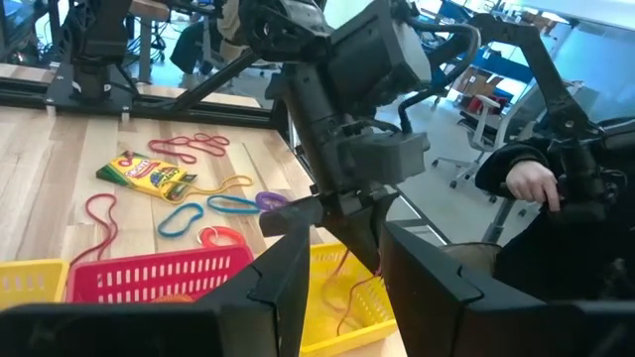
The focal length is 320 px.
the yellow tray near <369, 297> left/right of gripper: Right
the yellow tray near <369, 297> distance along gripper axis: 22.4 centimetres
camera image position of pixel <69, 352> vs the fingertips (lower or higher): Lower
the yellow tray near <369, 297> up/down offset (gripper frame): Down: 21.3 centimetres
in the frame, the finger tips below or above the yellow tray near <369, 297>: Above
